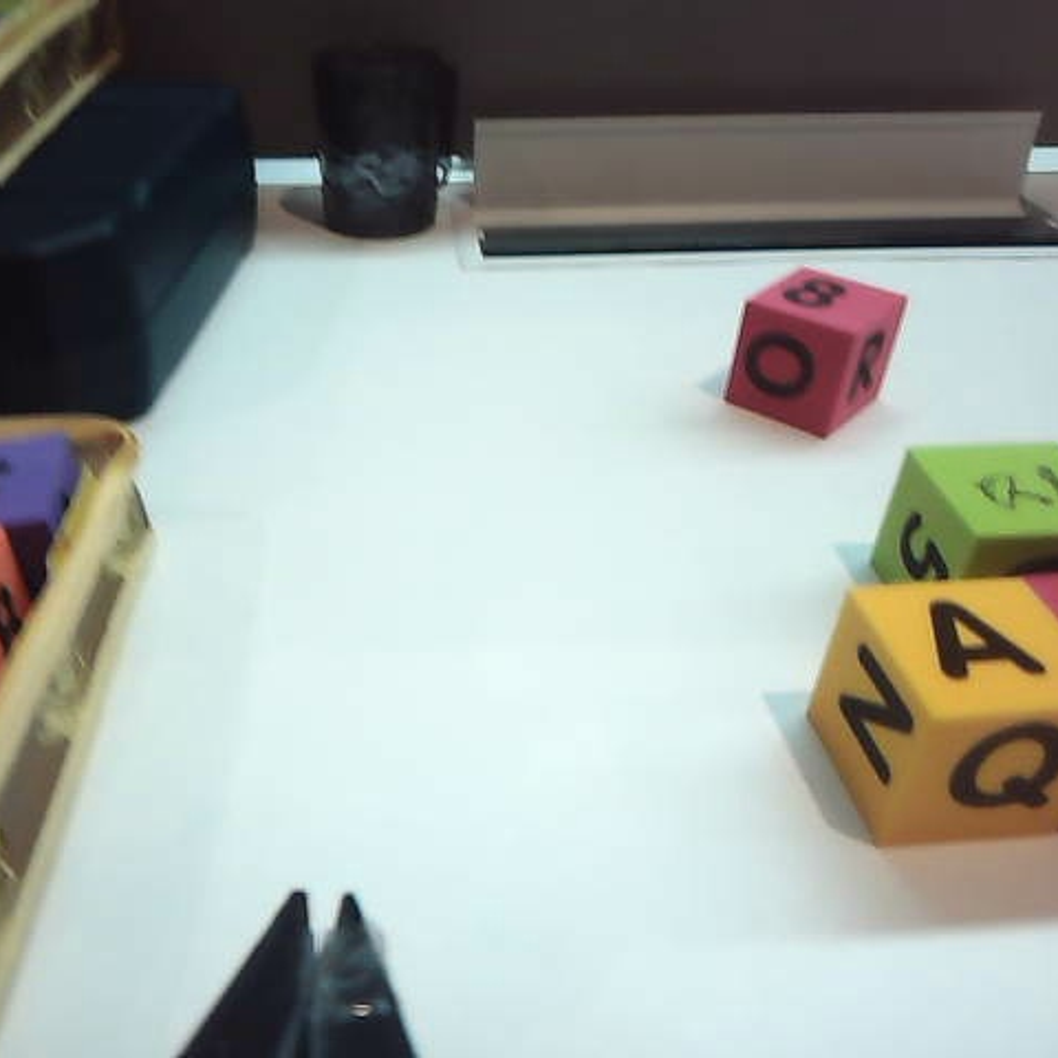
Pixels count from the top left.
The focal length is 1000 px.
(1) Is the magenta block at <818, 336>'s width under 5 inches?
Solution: Yes
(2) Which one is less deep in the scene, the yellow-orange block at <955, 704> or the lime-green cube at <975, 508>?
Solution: The yellow-orange block
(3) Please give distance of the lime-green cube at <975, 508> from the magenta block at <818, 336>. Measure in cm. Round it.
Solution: 13 centimeters
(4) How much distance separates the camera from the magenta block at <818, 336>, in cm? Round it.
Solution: 42 centimeters
